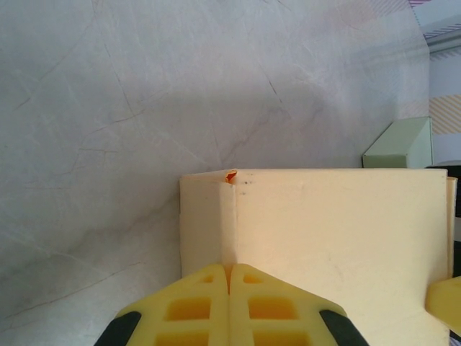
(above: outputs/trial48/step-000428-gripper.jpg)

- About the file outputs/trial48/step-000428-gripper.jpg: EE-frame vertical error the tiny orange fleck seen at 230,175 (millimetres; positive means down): -29
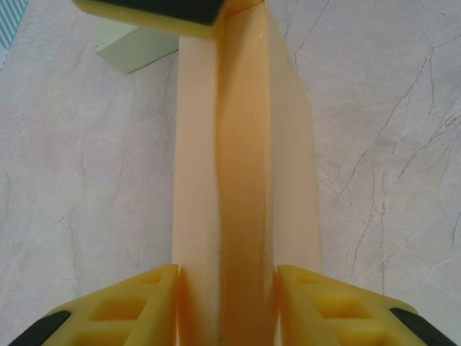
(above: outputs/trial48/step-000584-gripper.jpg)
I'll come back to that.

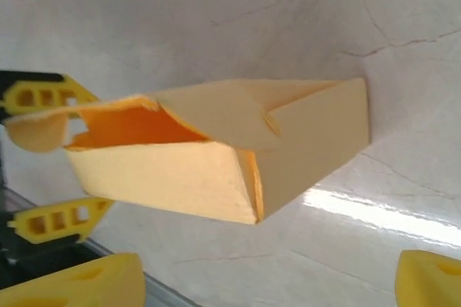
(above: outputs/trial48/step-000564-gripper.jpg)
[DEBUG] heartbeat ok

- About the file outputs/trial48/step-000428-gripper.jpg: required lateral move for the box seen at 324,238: right
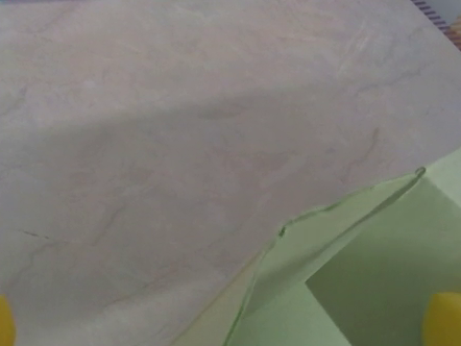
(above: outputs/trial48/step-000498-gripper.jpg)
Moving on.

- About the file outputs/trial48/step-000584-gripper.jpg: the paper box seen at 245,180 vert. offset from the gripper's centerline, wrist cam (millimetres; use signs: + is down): -28
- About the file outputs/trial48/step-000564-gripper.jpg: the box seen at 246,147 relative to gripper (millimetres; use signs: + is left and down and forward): (7, -4, 52)
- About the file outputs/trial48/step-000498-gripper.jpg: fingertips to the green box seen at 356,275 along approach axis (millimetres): 15
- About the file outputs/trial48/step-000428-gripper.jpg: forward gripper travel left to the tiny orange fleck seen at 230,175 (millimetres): 19
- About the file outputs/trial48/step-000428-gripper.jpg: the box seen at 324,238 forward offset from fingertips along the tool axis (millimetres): 20
